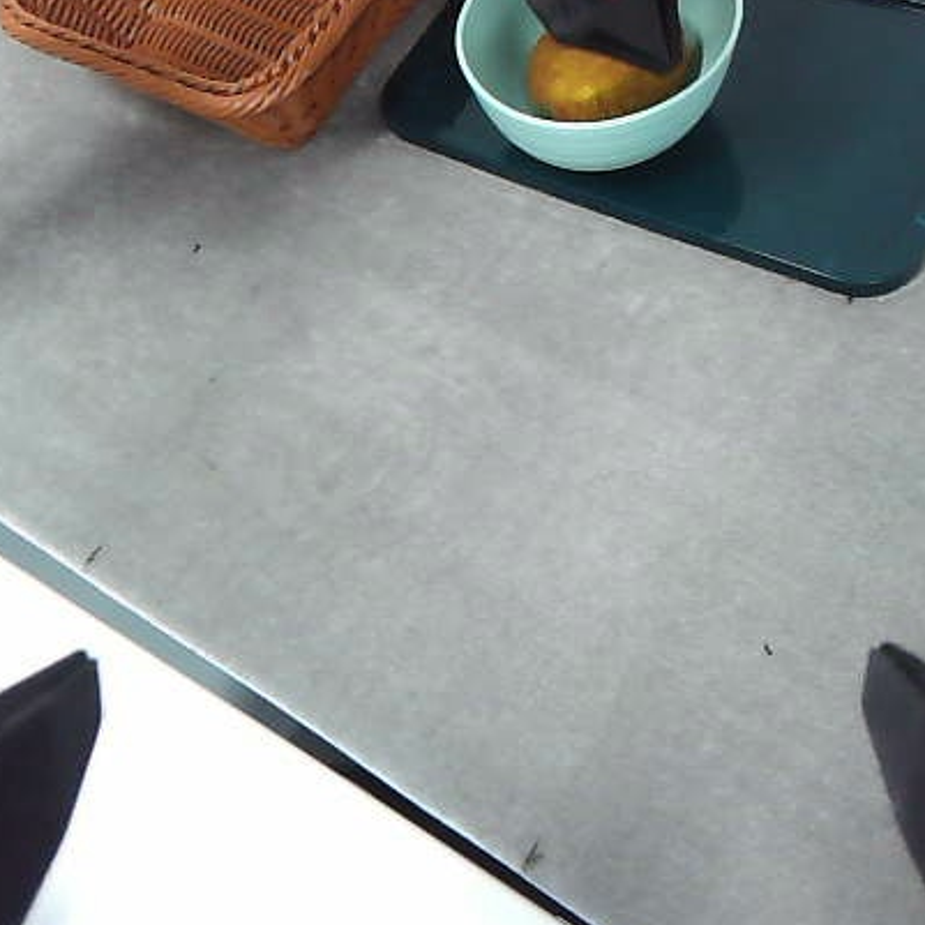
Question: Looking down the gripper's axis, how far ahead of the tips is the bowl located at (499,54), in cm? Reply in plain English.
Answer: Along where the gripper points, the separation between its tips and the bowl located at (499,54) is 38.9 cm.

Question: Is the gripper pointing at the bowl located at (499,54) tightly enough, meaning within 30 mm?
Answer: no

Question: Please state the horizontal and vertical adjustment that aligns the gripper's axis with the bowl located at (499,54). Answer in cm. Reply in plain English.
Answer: Aligning the claw with the bowl located at (499,54) in the tool frame takes 0.8 cm right and 6.1 cm up.

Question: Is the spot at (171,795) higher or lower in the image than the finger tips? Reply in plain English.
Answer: The spot at (171,795) is lower in the image.

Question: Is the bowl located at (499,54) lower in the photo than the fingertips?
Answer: No.

